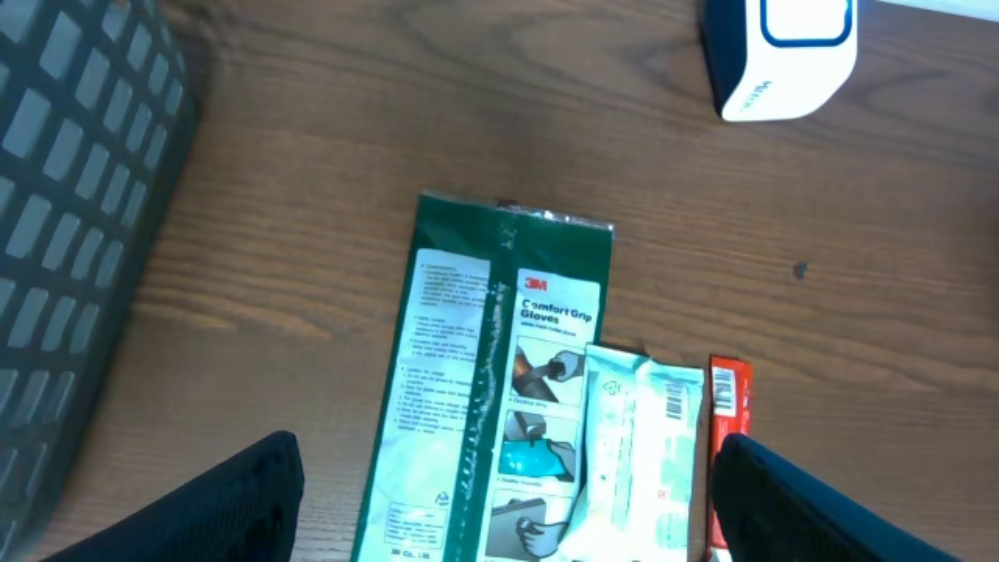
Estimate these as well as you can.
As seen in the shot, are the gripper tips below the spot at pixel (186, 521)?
No.
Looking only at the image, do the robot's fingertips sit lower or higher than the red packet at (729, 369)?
Lower.
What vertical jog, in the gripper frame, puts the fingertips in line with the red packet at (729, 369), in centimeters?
Down: 14.0 cm.
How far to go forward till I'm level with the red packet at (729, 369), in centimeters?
22.2 cm.
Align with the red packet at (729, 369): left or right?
Right.
